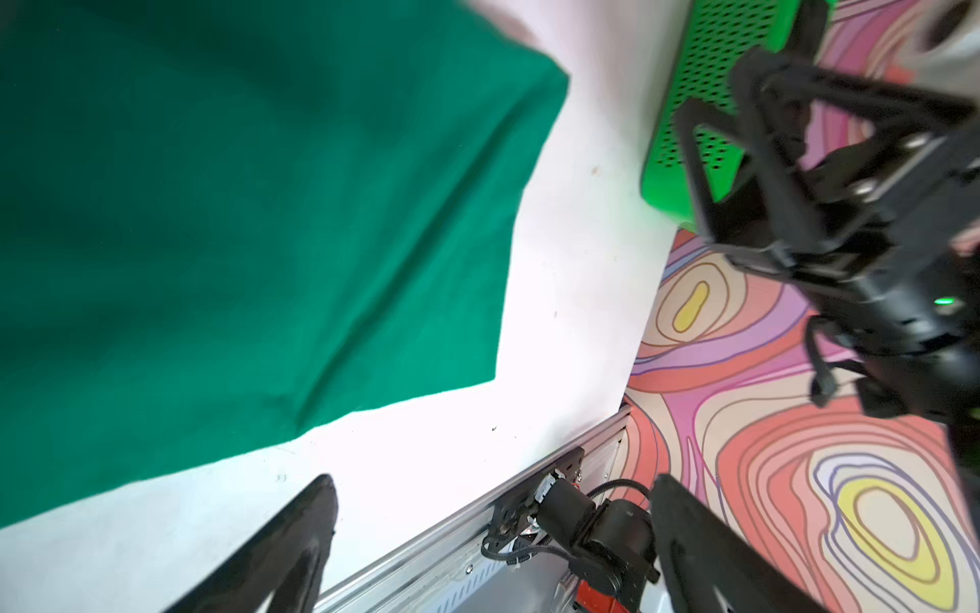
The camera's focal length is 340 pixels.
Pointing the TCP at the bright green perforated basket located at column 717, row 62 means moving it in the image up.
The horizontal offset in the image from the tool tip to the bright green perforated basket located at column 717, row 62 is 22.5 cm to the right.
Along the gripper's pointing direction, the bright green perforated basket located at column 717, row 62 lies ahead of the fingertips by 33.4 cm.
